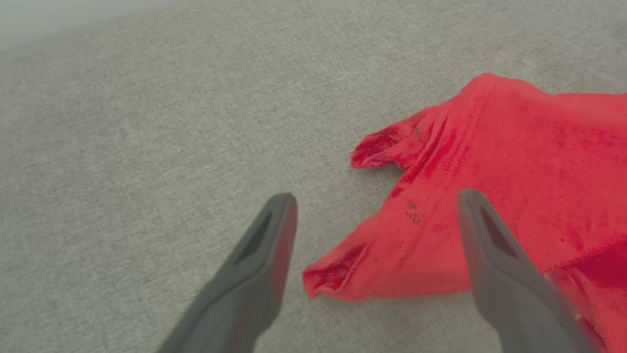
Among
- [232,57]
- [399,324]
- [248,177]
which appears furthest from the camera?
[232,57]

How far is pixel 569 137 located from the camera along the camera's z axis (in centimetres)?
18.2

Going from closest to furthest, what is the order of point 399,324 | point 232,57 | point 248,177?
point 399,324, point 248,177, point 232,57

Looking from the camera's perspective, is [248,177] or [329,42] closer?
[248,177]

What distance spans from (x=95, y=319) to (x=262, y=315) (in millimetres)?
147

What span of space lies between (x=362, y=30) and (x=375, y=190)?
0.144 metres

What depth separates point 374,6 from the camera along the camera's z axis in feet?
1.066

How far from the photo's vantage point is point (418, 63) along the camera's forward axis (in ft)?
0.918

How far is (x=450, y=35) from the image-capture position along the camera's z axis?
0.296 meters

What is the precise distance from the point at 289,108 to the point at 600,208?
0.183 m

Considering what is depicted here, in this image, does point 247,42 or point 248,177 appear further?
point 247,42

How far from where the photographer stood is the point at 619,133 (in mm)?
166

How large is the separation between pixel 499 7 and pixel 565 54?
0.072 metres

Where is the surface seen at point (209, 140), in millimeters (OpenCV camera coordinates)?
(-59, -21, 250)

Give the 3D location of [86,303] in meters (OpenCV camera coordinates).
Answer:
(-0.101, 0.057, 0.203)

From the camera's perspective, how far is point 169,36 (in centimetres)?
31.9

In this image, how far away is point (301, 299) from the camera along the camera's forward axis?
195 millimetres

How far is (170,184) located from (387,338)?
0.456 feet

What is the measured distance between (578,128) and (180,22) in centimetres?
29.0

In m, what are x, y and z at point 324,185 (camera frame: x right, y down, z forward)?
(0.006, 0.005, 0.227)

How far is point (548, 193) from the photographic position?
0.584 feet

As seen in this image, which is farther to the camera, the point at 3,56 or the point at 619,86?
the point at 3,56

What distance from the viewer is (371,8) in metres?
0.323
